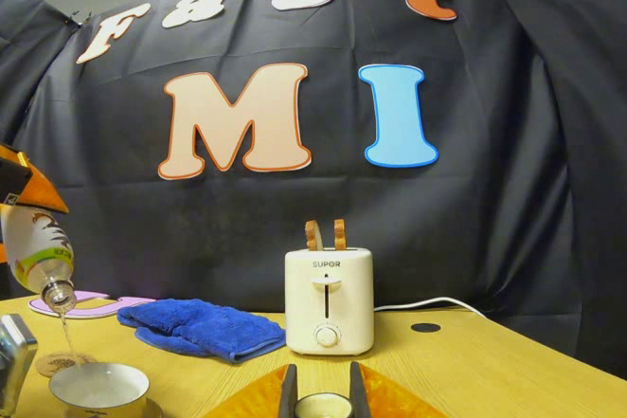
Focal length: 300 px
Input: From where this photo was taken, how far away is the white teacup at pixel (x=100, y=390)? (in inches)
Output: 6.9 in
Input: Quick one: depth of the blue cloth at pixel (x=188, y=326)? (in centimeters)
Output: 47.5 cm
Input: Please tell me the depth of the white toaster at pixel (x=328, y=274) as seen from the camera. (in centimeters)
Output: 42.3 cm
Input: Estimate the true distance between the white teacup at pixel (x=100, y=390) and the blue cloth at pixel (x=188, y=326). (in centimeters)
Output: 30.6 cm
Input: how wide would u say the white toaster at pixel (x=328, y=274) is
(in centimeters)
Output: 13.1 cm
